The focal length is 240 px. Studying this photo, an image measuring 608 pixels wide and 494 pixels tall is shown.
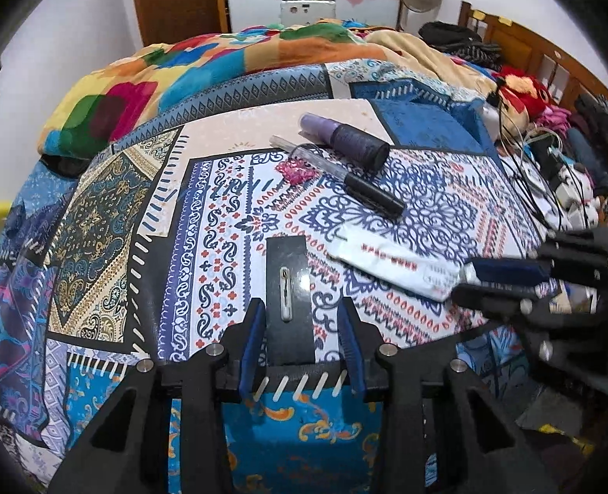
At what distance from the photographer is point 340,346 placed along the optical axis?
4.36 inches

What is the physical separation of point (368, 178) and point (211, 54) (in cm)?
47.1

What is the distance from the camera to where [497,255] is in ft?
0.441

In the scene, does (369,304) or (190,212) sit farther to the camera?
(190,212)

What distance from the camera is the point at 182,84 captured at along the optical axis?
0.281 m

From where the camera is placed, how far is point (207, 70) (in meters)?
0.271

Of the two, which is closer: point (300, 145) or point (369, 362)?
point (369, 362)

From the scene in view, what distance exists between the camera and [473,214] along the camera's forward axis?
154mm

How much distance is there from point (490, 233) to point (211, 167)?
0.230 m

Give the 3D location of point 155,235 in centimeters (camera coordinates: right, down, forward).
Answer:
(-10.3, -0.8, 14.3)

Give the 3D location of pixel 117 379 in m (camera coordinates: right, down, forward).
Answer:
(-0.112, 0.080, 0.094)

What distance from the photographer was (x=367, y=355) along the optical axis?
75mm

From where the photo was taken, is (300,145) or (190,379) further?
(300,145)

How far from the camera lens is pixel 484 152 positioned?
0.651ft

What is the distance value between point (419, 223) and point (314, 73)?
267 mm

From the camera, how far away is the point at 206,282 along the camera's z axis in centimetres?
12.8

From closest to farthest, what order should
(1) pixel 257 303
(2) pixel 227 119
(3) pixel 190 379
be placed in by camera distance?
(3) pixel 190 379 → (1) pixel 257 303 → (2) pixel 227 119

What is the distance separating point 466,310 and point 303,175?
143mm

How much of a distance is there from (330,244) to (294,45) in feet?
1.079

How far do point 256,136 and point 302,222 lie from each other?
10.5 centimetres

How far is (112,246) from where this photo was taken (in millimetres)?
143

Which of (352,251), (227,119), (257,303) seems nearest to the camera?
(257,303)

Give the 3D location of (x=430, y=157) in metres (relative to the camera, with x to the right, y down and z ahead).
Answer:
(0.116, -0.081, 0.185)
